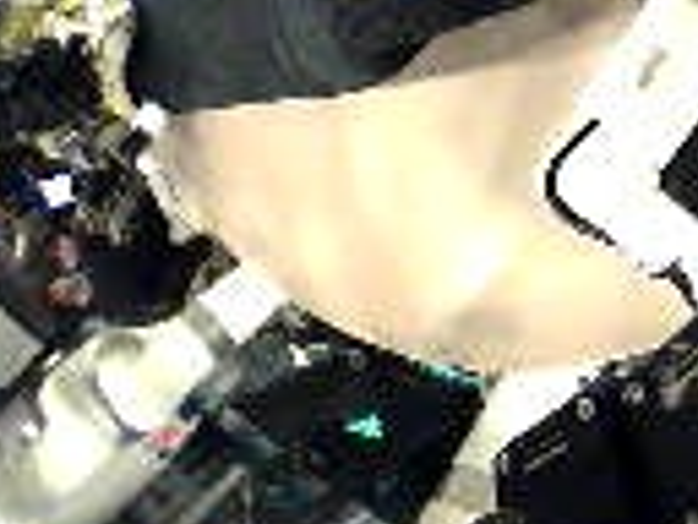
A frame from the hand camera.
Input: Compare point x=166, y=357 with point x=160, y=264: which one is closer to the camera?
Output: point x=166, y=357
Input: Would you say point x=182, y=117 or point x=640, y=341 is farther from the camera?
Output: point x=182, y=117
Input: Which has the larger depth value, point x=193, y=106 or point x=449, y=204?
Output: point x=193, y=106
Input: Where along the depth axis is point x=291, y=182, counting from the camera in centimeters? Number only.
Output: 37.9
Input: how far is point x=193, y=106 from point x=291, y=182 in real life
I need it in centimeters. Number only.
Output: 14.6
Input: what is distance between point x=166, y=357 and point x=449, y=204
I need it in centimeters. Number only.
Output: 51.8
